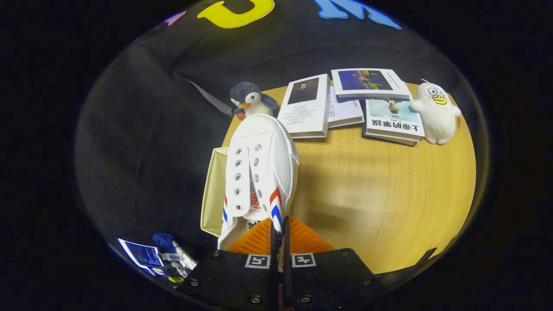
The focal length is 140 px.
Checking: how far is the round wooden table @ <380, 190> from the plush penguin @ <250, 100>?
481 mm.
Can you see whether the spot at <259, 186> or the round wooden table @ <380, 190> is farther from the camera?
The round wooden table @ <380, 190>.
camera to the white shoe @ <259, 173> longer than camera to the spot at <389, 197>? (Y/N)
N.
